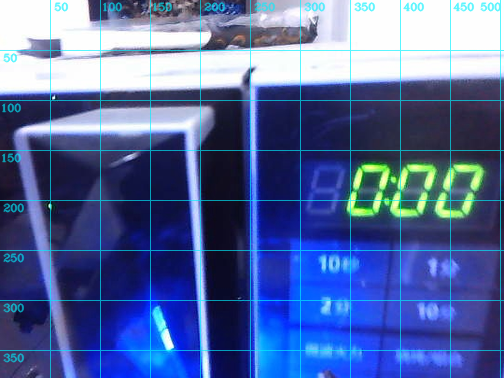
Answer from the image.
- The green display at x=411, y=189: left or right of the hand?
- It's right for the green display at x=411, y=189.
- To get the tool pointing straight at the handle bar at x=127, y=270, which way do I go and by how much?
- Move 1.3 centimeters to the left and 1.8 centimeters up to align with the handle bar at x=127, y=270.
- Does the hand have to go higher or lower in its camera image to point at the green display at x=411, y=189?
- Camera frame says up.
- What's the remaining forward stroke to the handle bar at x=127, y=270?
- The handle bar at x=127, y=270 is 1.5 centimeters ahead.
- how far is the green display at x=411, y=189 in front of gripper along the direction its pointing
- 3.9 centimeters.
